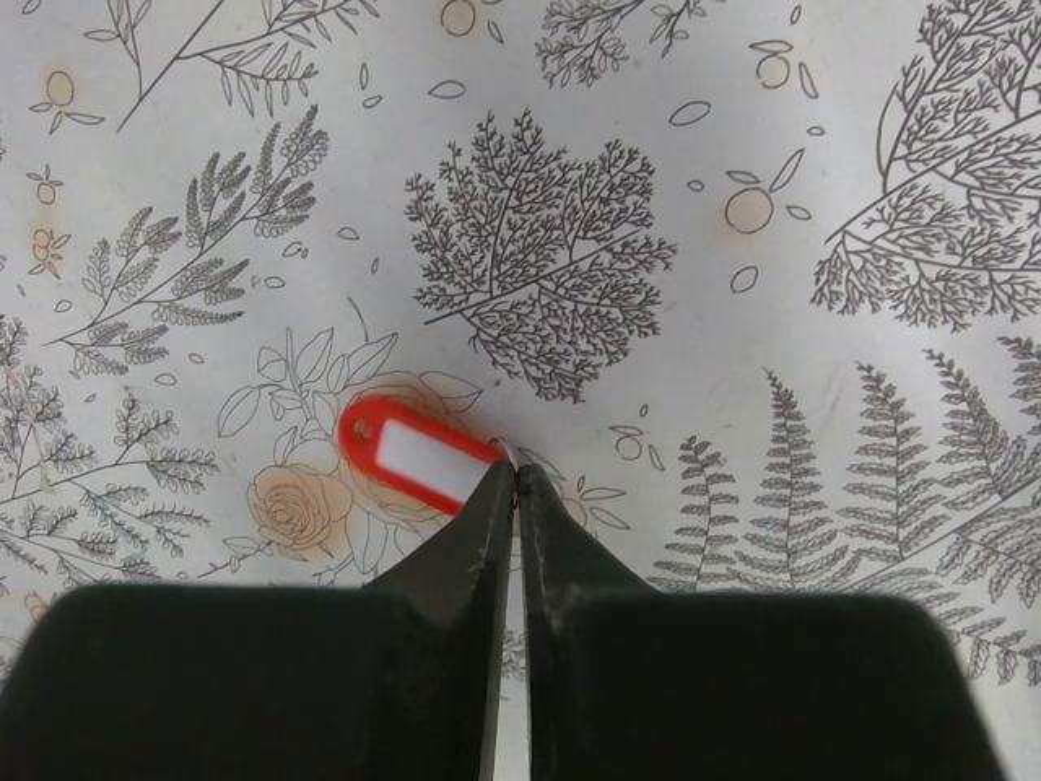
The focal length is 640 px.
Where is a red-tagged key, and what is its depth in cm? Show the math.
Pixel: (402, 448)
Endpoints: (399, 489), (431, 419)
Size in pixels = √((431 - 399)² + (489 - 419)²) = 77 px
Real size ≈ 2.0 cm
Distance = focal length · real size / size in pixels = 640 · 2.0 / 77 = 16.6 cm
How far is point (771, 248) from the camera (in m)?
0.128
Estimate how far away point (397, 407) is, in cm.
15.8
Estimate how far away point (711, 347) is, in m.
0.136
